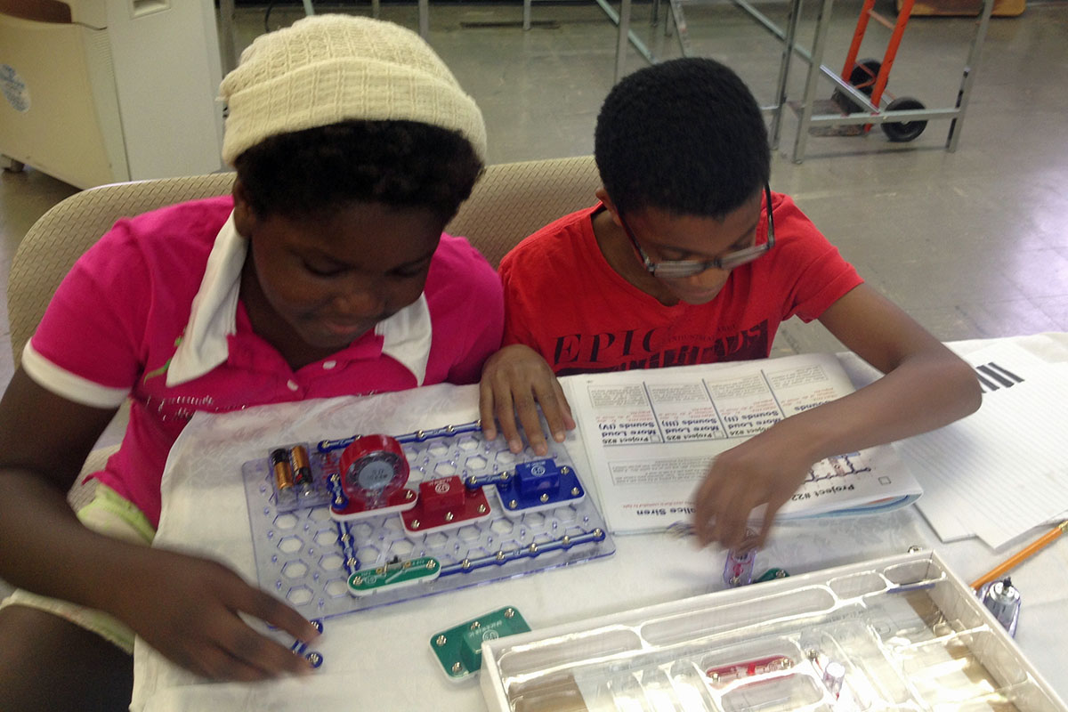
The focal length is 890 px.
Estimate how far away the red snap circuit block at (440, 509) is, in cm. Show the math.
Edge pixels: (400, 516), (486, 498)
Physical size: about 7.8 cm
Size in the image = sqrt((486 - 400)^2 + (516 - 498)^2) = 88 px
Distance from the camera = focal length * physical size / size in the image = 890 * 7.8 / 88 = 78.9 cm
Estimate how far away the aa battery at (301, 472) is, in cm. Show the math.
Edge pixels: (298, 445), (304, 493)
Physical size: about 4.5 cm
Size in the image = sqrt((304 - 298)^2 + (493 - 445)^2) = 48 px
Distance from the camera = focal length * physical size / size in the image = 890 * 4.5 / 48 = 83.4 cm
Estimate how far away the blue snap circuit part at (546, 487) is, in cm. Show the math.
Edge pixels: (497, 494), (578, 478)
Physical size: about 7.7 cm
Size in the image = sqrt((578 - 497)^2 + (494 - 478)^2) = 83 px
Distance from the camera = focal length * physical size / size in the image = 890 * 7.7 / 83 = 82.6 cm
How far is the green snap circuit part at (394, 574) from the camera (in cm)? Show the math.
Edge pixels: (347, 586), (441, 565)
Physical size: about 7.9 cm
Size in the image = sqrt((441 - 347)^2 + (586 - 565)^2) = 96 px
Distance from the camera = focal length * physical size / size in the image = 890 * 7.9 / 96 = 73.2 cm
